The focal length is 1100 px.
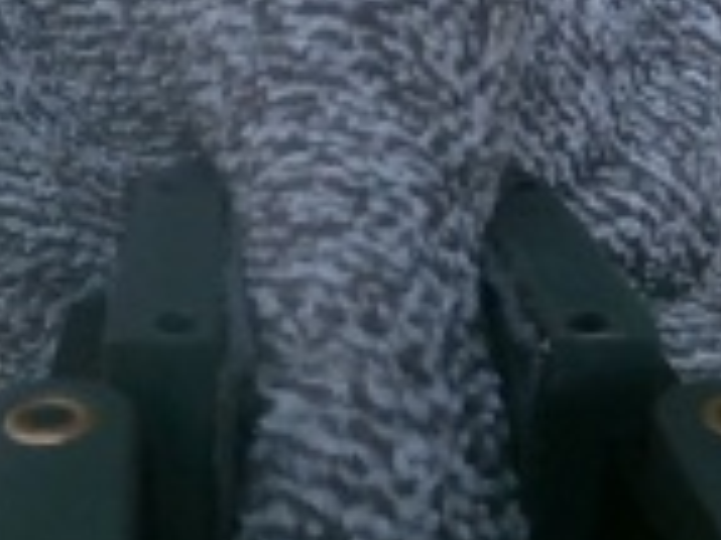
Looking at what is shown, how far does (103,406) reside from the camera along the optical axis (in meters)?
0.07

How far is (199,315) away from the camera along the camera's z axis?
2.94 inches

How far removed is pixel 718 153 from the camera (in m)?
0.10

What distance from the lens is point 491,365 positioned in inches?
3.17

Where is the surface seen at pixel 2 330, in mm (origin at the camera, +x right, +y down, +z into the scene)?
(-33, 6, 98)

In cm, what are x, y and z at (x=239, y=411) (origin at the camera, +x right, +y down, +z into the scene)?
(-0.9, 1.0, 7.6)

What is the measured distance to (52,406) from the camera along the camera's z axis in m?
0.07

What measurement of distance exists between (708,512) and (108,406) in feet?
0.12

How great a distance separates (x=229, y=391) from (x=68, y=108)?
3.7cm

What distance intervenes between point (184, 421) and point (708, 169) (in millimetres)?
55

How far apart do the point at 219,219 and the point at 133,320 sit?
1.5cm

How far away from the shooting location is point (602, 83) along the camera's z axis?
100 mm

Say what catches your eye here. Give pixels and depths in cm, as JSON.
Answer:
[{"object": "cloth", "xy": [350, 153], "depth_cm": 8.1}]

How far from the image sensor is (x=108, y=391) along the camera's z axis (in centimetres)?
7.2

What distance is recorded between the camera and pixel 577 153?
0.324 feet

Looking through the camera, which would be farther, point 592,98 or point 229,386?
point 592,98

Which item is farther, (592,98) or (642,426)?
(592,98)
